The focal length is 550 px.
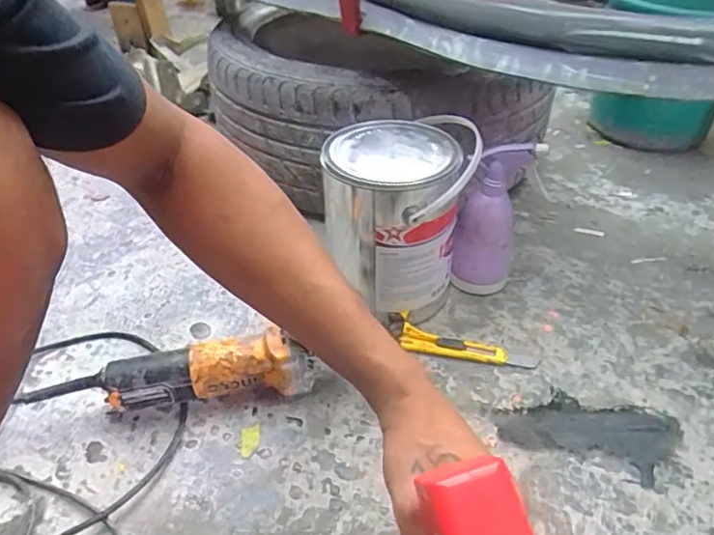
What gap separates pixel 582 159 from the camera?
107.8cm

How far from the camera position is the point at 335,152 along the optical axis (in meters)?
0.648

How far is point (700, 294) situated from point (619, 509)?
384mm

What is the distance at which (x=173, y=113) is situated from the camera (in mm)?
359

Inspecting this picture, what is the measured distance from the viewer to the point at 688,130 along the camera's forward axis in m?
1.050

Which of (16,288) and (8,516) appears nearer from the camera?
(16,288)

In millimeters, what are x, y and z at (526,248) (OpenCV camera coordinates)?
(265, -29, 857)

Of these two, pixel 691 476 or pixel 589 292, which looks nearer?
pixel 691 476

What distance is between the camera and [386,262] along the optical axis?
637mm

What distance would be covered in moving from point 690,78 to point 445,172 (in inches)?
10.76

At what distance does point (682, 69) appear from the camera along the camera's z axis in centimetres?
58.6

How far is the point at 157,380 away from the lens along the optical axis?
57.7cm

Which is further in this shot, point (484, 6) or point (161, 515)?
point (484, 6)

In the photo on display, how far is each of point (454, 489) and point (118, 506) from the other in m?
0.394

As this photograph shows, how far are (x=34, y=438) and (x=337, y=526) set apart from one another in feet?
1.106

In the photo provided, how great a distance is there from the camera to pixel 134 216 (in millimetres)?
906

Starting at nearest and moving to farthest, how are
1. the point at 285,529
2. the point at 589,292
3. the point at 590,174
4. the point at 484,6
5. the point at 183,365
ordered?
the point at 285,529 → the point at 183,365 → the point at 484,6 → the point at 589,292 → the point at 590,174

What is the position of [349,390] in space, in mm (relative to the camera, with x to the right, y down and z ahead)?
(-9, 139, 620)

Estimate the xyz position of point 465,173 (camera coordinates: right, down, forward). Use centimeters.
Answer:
(11.9, -10.3, 60.0)

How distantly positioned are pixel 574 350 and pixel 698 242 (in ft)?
1.135

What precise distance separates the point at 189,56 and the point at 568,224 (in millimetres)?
1001

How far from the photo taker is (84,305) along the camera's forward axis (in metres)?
0.748

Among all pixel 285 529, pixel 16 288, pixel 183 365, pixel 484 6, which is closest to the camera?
pixel 16 288
